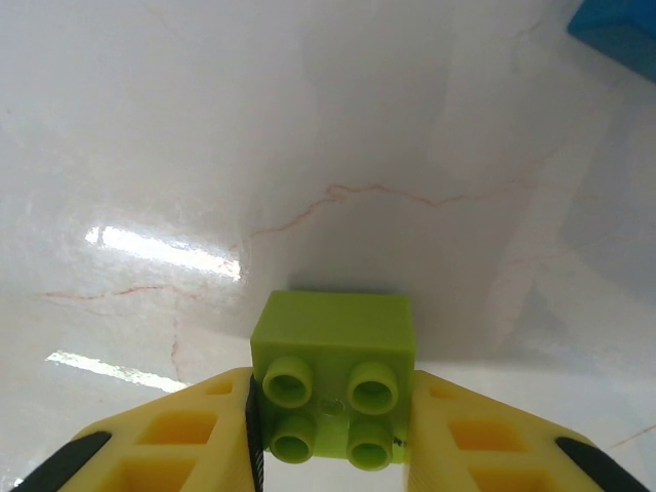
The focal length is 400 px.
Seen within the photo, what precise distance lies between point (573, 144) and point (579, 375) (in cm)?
5.9

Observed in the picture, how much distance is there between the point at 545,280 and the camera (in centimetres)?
9.1

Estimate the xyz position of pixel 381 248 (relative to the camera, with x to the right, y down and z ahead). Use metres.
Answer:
(0.013, 0.001, 0.092)

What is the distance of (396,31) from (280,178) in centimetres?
3.7

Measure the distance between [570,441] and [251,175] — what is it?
7.6 cm

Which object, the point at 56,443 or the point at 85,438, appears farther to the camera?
the point at 56,443

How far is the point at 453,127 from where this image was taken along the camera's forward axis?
80 mm

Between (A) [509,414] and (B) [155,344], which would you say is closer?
(A) [509,414]

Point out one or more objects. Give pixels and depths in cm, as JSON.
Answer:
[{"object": "small square lime lego brick", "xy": [332, 369], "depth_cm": 7.8}]

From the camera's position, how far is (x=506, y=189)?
8.4cm

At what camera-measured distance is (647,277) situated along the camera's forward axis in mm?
89

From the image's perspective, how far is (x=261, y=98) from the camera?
8.1 cm

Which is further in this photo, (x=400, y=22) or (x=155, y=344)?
(x=155, y=344)

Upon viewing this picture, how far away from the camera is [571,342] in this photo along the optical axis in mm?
97

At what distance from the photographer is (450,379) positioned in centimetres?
10.5

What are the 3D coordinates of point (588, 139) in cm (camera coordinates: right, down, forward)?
(5.2, -2.1, 7.8)

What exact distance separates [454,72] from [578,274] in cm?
5.3

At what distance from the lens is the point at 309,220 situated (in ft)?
0.298
